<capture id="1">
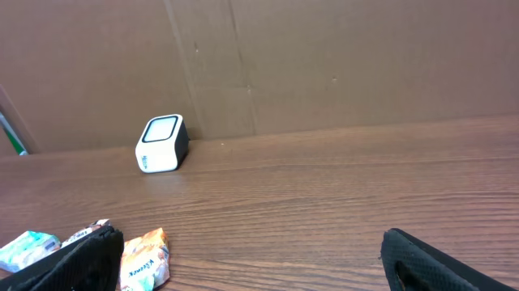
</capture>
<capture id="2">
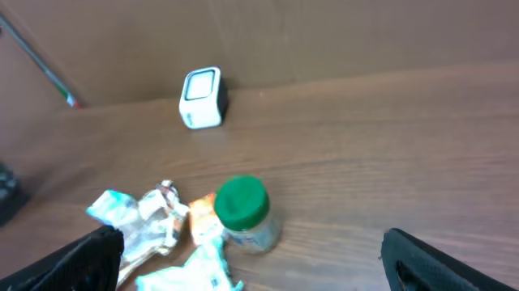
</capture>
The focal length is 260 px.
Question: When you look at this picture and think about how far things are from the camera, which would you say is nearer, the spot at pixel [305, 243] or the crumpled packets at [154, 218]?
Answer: the spot at pixel [305, 243]

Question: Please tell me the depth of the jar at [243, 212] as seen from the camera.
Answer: about 29.2 cm

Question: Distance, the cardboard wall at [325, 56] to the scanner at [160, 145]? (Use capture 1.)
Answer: about 38.9 cm

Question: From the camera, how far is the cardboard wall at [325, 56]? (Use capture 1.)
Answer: about 54.5 cm

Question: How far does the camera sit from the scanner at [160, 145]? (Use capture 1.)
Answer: about 54.6 cm

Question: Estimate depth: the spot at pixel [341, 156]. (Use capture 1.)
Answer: about 49.2 cm

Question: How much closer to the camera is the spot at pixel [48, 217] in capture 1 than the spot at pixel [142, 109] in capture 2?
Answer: 30.4 cm

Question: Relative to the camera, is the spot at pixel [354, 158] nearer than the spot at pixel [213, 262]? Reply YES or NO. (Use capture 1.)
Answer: NO

